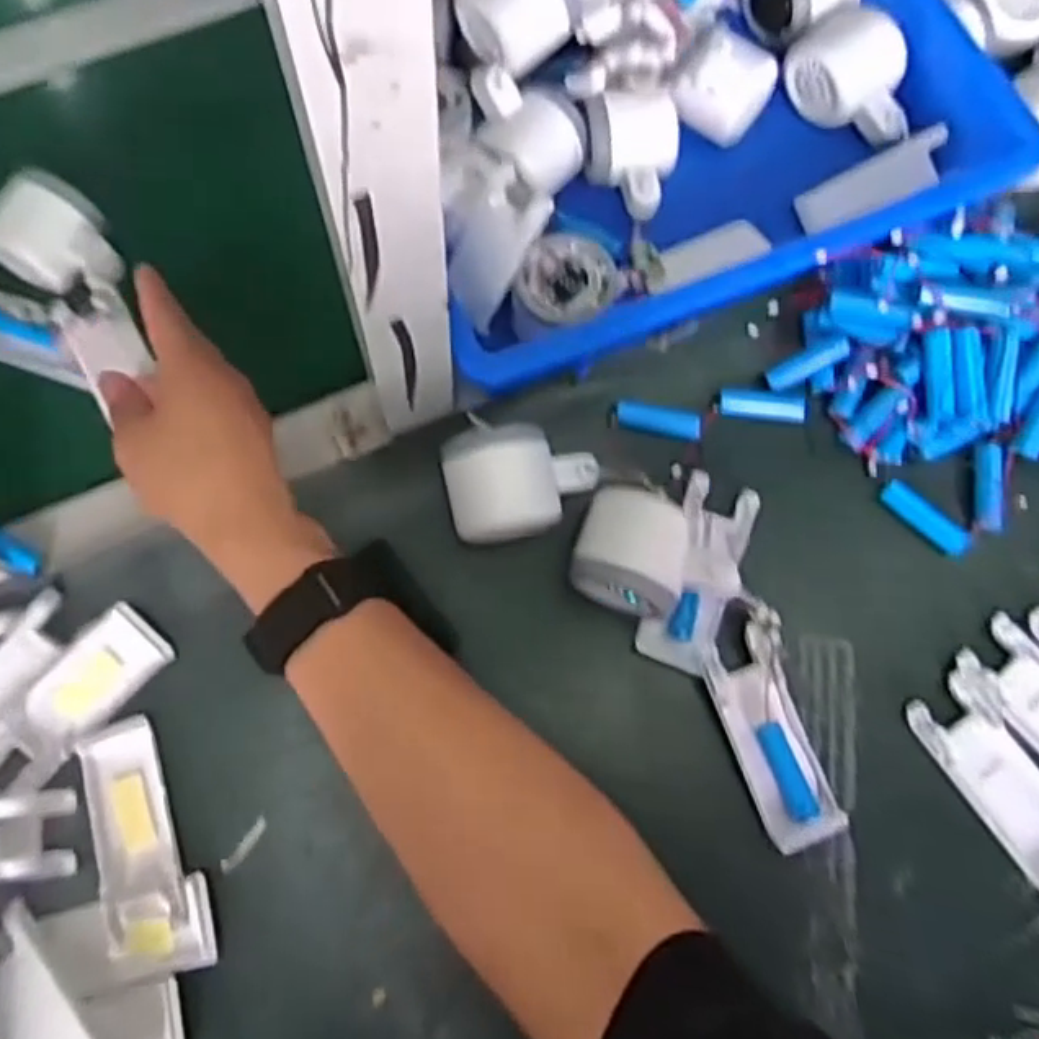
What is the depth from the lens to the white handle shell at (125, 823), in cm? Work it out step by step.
Edges: (119, 720), (158, 959)
True size across the line of sight ≈ 12.3 cm
Apparent size = sqrt((158 - 119)^2 + (959 - 720)^2) = 242 px
Focal length ≈ 940 px
Distance = focal length * true size / apparent size = 940 * 12.3 / 242 = 47.8 cm
